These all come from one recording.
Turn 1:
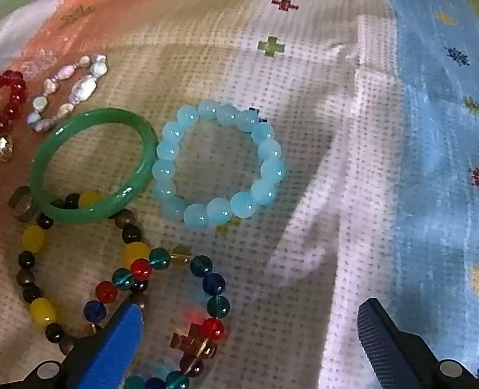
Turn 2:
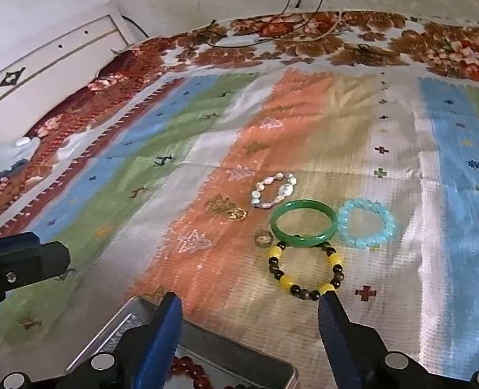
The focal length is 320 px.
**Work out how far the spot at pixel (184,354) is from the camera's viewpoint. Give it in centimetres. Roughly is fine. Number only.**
25

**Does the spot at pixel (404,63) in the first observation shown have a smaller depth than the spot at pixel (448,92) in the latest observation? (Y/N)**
Y

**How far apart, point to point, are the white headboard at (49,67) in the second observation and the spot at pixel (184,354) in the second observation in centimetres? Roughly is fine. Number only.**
114

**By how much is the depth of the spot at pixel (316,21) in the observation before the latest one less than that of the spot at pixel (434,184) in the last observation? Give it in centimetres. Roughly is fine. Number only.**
15

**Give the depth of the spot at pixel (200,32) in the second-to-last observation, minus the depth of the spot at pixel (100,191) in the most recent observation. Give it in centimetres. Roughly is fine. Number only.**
-30

